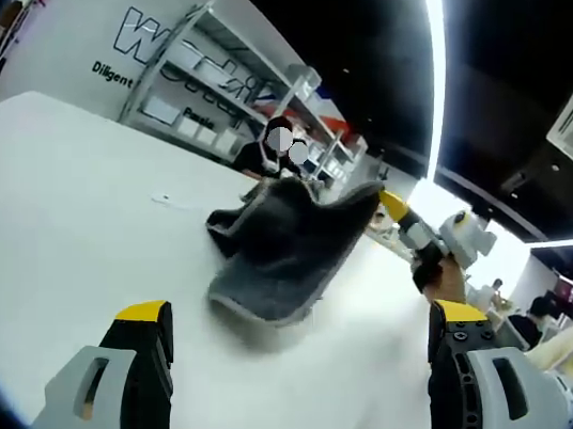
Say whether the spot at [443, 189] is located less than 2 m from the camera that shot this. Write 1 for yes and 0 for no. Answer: 0
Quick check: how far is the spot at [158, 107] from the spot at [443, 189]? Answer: 6.53 m or so.
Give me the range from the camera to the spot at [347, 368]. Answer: Approximately 0.20 m.
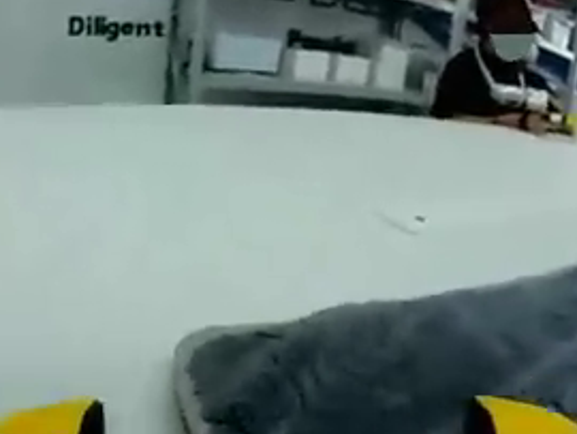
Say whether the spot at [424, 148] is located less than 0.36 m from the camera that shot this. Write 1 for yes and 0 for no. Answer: 0
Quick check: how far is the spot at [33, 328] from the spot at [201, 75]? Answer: 1.91 m or so.
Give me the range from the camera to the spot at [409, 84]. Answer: Approximately 2.59 m.
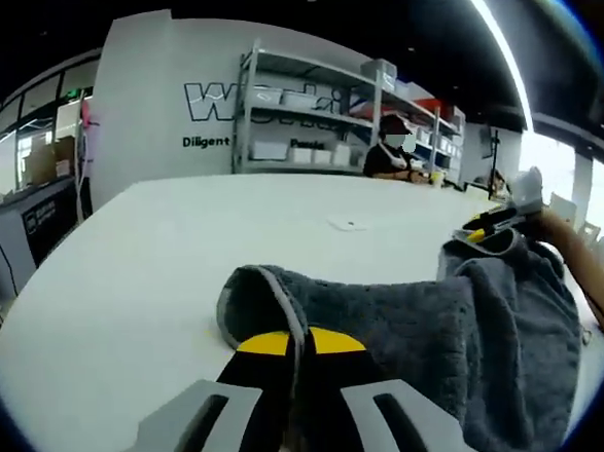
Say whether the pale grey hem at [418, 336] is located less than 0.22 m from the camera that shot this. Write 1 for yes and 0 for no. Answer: 1
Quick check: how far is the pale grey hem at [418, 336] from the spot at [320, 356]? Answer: 0.08 m or so.
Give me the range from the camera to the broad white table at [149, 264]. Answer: Approximately 0.18 m.
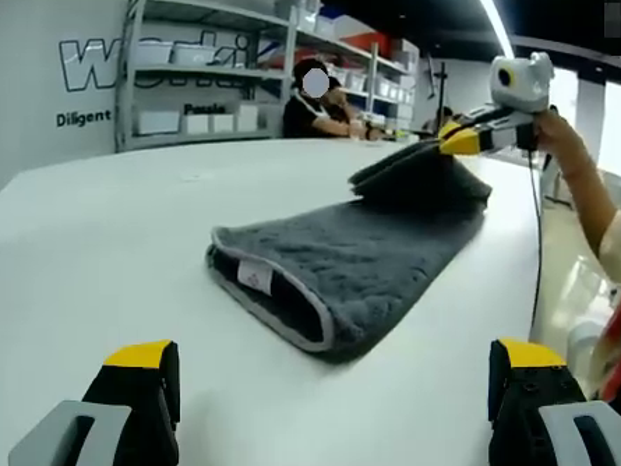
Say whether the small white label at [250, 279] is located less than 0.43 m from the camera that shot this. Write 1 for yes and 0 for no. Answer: 1
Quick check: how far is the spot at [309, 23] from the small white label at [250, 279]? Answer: 3.17 m or so.
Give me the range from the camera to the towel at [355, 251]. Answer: Approximately 0.25 m.
